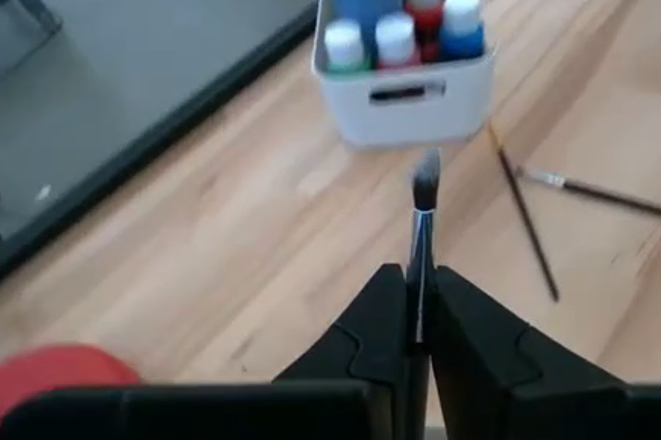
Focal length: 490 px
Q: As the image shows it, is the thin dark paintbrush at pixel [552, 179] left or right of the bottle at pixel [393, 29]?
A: right
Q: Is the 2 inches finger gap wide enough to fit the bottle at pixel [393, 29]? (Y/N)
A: Y
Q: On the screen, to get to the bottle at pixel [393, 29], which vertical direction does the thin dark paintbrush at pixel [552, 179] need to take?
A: up
